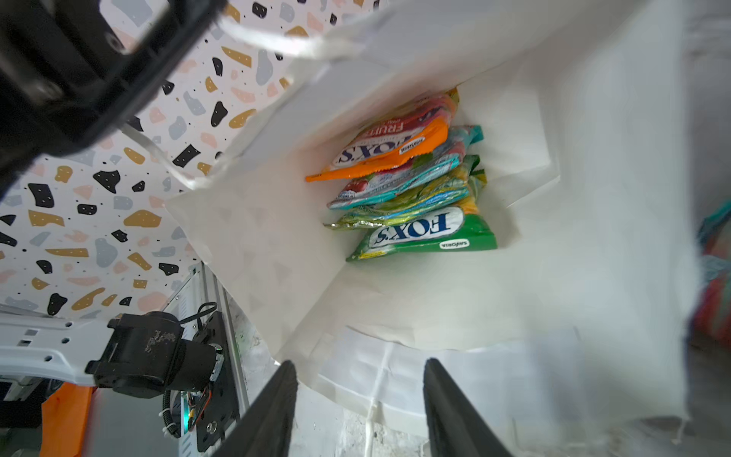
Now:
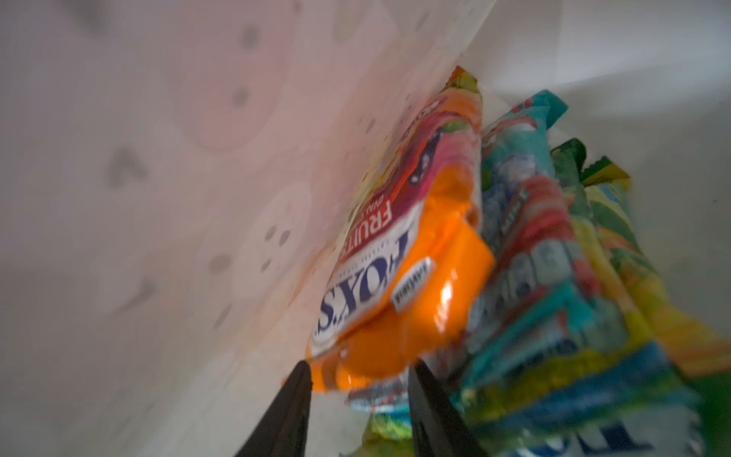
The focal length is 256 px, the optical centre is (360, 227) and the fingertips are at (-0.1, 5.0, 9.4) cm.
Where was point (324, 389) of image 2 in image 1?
[337, 179]
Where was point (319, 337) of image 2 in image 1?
[339, 164]
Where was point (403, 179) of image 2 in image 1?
[414, 117]
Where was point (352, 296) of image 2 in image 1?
[368, 152]
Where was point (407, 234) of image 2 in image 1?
[410, 136]
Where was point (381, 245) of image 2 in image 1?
[392, 137]
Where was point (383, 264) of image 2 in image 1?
[392, 143]
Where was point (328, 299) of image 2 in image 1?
[349, 151]
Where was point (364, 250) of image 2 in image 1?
[381, 137]
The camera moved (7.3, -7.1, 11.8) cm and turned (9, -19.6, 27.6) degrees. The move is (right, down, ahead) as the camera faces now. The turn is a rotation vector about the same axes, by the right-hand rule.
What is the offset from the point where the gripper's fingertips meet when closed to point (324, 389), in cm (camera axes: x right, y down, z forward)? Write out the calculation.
Same point in image 1: (337, 179)
Lens distortion: small, but non-square pixels can throw off triangulation
Depth ~ 10.7 cm
Right of the camera ~ -1.5 cm
Down from the camera ~ 6.4 cm
From the fingertips = (right, down, depth) - fingertips = (-1.5, 6.4, 10.7) - (-0.1, 5.0, 9.4) = (-1.4, 1.4, 1.3) cm
Between the fingers? maybe
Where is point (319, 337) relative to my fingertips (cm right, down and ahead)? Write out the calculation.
Same point in image 1: (339, 164)
Lens distortion: small, but non-square pixels can throw off triangulation
Depth ~ 11.6 cm
Right of the camera ~ -1.8 cm
Down from the camera ~ 4.7 cm
From the fingertips = (right, down, depth) - fingertips = (-1.8, 4.7, 11.6) - (-0.1, 5.0, 9.4) = (-1.7, -0.3, 2.2) cm
Between the fingers? no
